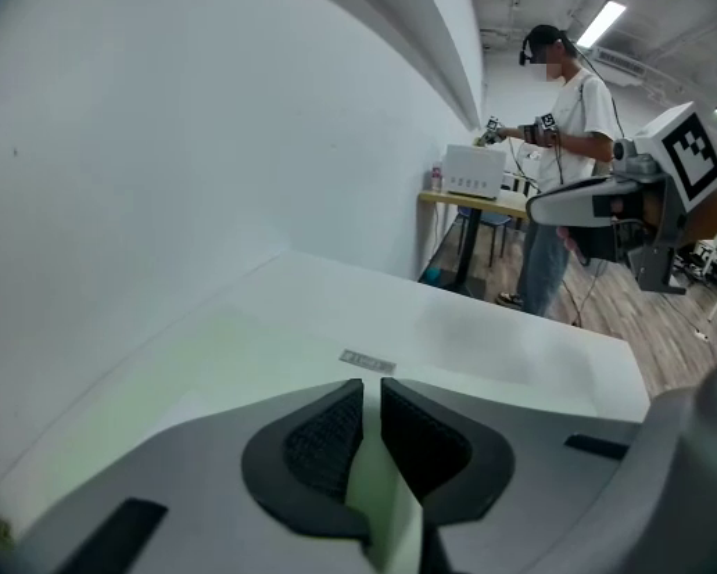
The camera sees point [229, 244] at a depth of 32 centimeters.
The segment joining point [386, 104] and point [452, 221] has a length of 236 centimeters.
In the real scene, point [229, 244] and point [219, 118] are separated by 20 centimeters, point to point.
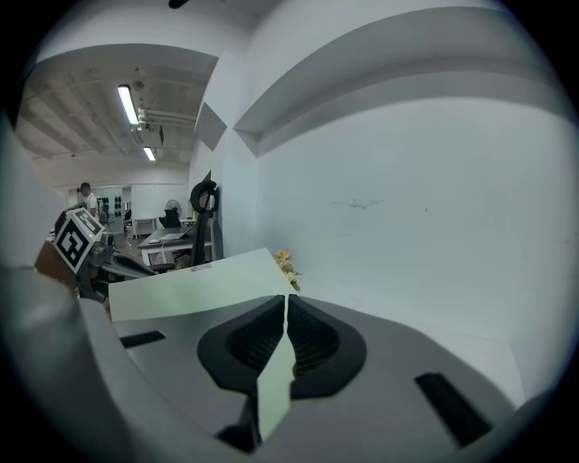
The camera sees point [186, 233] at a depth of 126 centimeters.
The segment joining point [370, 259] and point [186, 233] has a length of 162 centimeters.
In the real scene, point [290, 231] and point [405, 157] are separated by 47 centimeters, point to point.
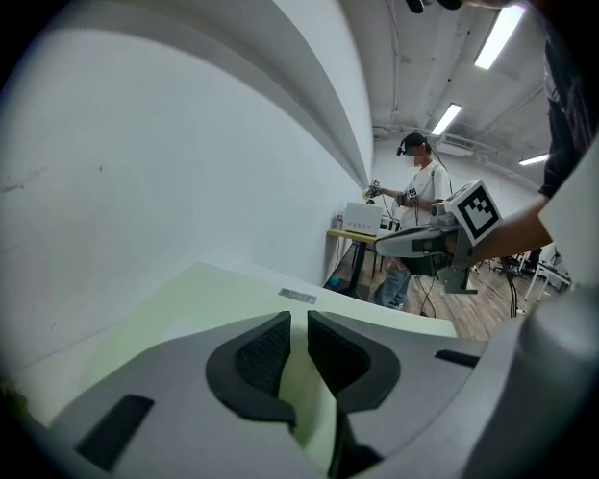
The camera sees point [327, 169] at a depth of 101 centimeters.
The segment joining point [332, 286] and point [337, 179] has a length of 128 centimeters.
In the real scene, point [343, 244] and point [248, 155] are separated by 201 centimeters, point to point.
